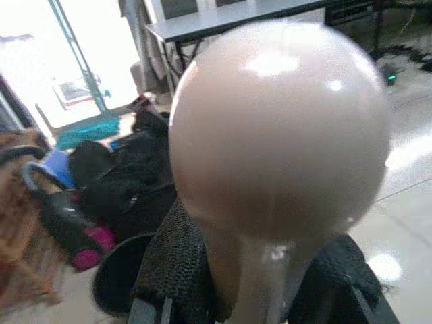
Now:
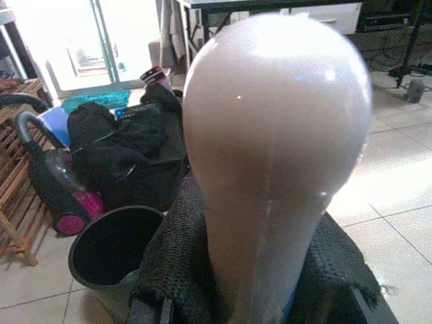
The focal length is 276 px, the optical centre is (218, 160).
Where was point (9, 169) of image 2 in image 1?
[20, 216]
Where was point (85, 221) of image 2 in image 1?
[99, 254]
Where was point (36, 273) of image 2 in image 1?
[61, 310]
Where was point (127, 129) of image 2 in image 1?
[123, 161]
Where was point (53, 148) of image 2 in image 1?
[59, 190]
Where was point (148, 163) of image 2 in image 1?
[149, 190]
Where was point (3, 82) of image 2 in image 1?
[2, 137]
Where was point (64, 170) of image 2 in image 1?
[72, 209]
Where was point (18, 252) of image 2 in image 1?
[42, 293]
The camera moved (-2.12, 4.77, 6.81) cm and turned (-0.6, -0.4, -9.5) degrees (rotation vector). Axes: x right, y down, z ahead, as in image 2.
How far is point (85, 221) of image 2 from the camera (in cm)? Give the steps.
In image 1: (99, 254)
Lens distortion: small
With the camera's turn undone = (99, 254) rotated by (0.6, 0.4, 9.5) degrees = (88, 230)
Parallax in y = 230 − 221 = 9 px, too small to triangulate
Estimated depth ≈ 99.9 cm
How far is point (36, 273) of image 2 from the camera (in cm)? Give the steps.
In image 1: (61, 310)
Lens distortion: small
With the camera's turn undone = (61, 310) rotated by (0.6, 0.4, 9.5) degrees = (42, 278)
Parallax in x = 42 − 36 = 6 px, too small to triangulate
Estimated depth ≈ 89.3 cm
